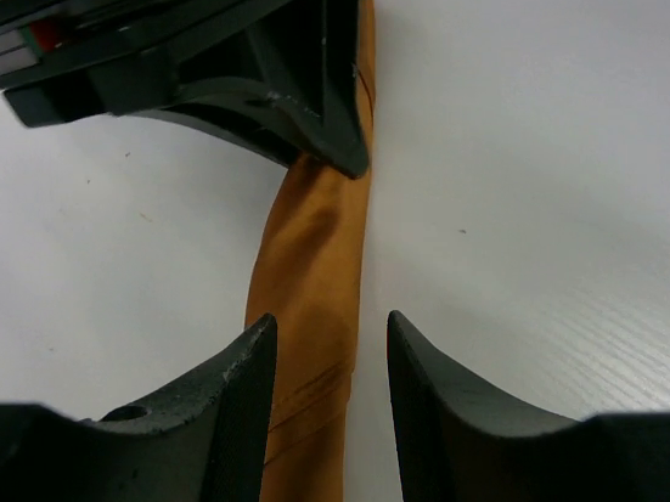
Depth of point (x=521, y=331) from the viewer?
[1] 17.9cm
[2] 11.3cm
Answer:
1
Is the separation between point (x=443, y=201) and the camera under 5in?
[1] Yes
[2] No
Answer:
2
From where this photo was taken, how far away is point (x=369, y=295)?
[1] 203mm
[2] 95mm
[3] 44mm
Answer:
1
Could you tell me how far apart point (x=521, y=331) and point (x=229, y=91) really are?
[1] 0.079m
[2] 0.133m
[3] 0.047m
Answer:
2
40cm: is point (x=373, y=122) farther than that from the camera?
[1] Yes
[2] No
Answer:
2
